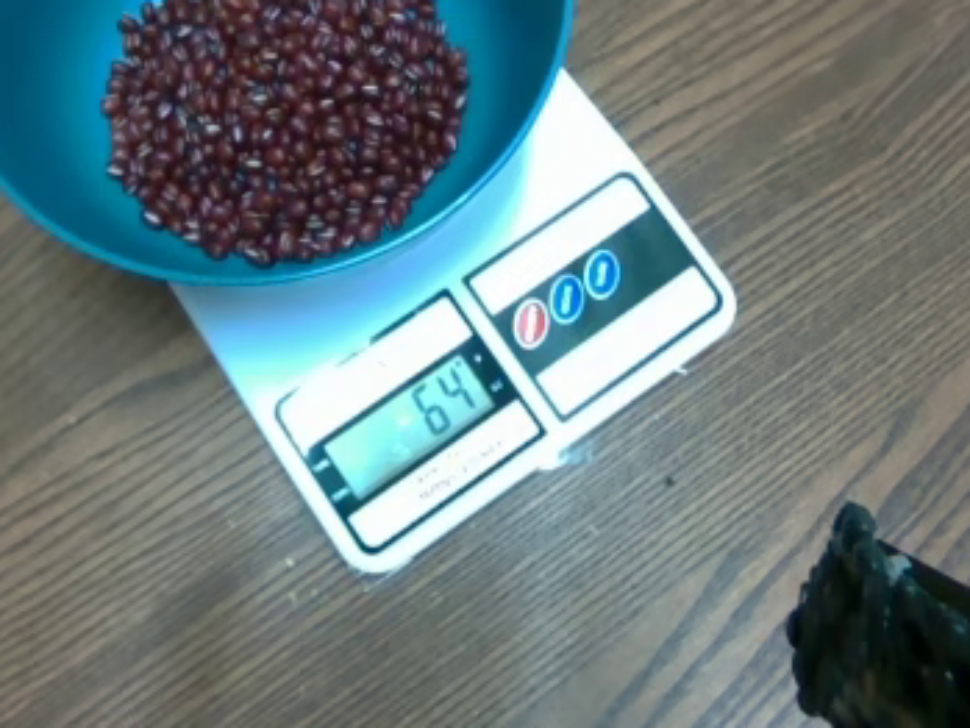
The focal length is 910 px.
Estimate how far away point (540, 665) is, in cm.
28.0
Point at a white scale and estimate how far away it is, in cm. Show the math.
Location: (429, 365)
Edges: (268, 439), (658, 187)
Size in the image = sqrt((658 - 268)^2 + (439 - 187)^2) = 464 px
Real size ≈ 15.2 cm
Distance from the camera = focal length * real size / size in the image = 910 * 15.2 / 464 = 29.8 cm
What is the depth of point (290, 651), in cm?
28.3
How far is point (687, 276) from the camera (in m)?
0.30
